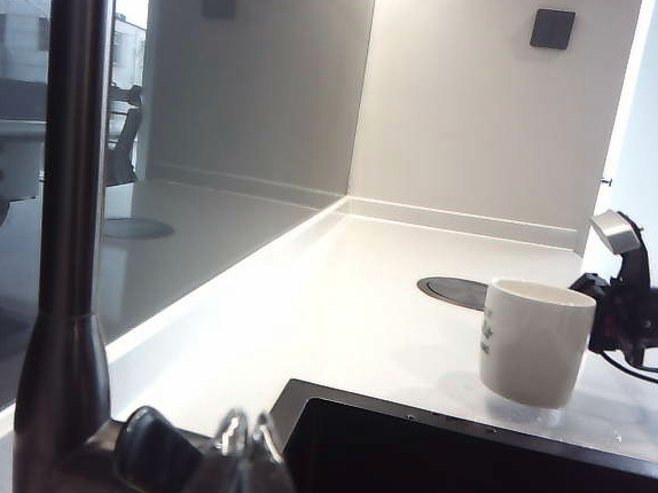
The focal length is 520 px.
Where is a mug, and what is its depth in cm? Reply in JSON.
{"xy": [537, 326], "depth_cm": 43.9}
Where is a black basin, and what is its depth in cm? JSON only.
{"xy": [353, 446], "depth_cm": 45.2}
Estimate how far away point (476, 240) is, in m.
1.28
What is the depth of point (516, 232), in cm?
130.0
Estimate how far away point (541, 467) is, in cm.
41.2
